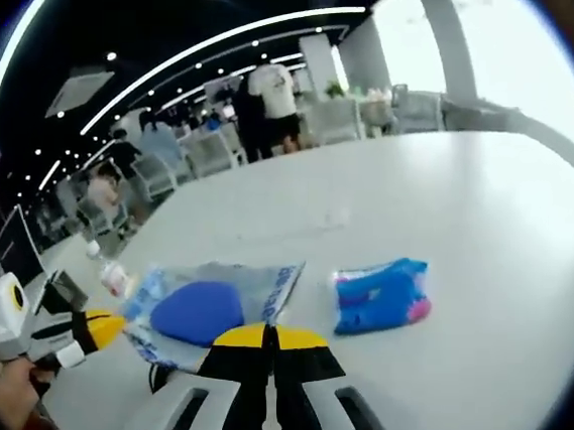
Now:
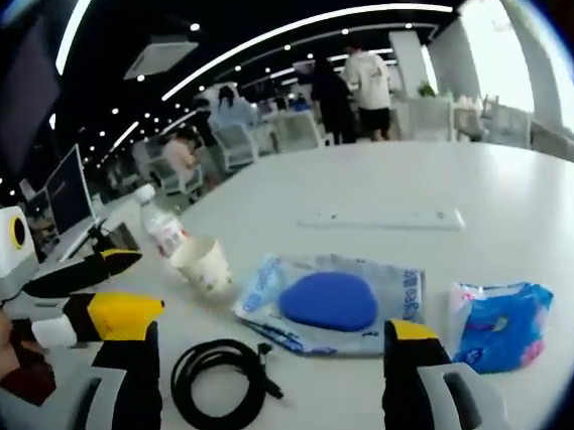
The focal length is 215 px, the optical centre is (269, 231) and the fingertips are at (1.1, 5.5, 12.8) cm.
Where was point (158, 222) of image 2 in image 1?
[108, 269]
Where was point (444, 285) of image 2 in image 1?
[324, 275]
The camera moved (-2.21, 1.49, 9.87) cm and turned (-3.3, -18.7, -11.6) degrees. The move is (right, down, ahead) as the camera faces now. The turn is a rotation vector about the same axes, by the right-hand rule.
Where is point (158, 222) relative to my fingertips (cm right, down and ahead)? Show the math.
In image 1: (108, 269)
Lens distortion: too large to triangulate
Depth ≈ 28.5 cm
Right of the camera ≈ -16.2 cm
Down from the camera ≈ -1.5 cm
Offset = (right, down, depth) - fingertips = (-16.2, -1.5, 28.5) - (1.1, 5.5, 12.8) = (-17.3, -7.0, 15.7) cm
Between the fingers? no
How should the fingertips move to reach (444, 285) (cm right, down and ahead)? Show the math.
In image 1: (324, 275)
Lens distortion: too large to triangulate
Depth ≈ 17.9 cm
Right of the camera ≈ 20.1 cm
Down from the camera ≈ 6.2 cm
Offset = (right, down, depth) - fingertips = (20.1, 6.2, 17.9) - (1.1, 5.5, 12.8) = (19.0, 0.7, 5.1) cm
Between the fingers? no
